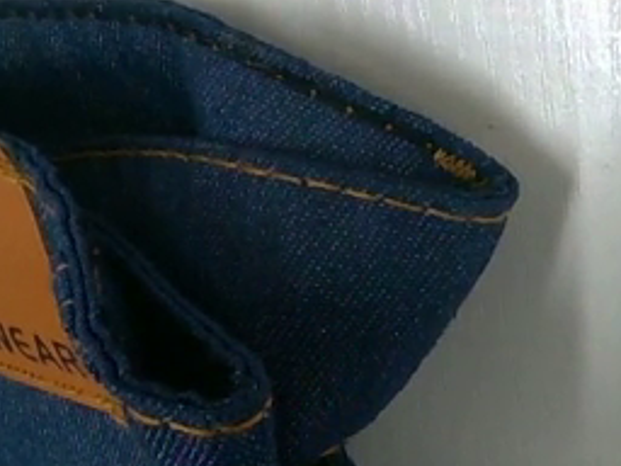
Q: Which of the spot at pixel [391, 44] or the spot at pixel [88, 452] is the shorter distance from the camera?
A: the spot at pixel [391, 44]
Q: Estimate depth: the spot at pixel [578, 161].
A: 4.7 inches
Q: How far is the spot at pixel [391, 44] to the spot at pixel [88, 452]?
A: 3.1 inches
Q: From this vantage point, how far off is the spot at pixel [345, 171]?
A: 4.8 inches
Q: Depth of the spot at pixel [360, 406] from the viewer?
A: 5.1 inches
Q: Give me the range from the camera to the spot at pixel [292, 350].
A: 5.0 inches
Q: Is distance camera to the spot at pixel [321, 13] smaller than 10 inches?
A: yes
